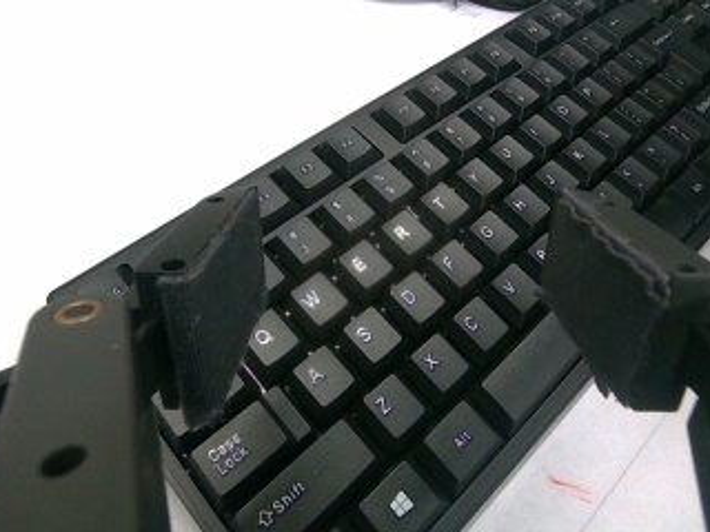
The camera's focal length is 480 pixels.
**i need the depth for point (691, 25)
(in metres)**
0.233 m

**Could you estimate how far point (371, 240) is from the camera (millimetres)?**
163 mm

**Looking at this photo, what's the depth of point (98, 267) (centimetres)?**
14.9 cm

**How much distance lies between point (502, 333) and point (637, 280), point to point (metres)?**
0.072 m

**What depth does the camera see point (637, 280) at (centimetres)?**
7.7 cm

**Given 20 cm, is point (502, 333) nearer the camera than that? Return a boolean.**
true

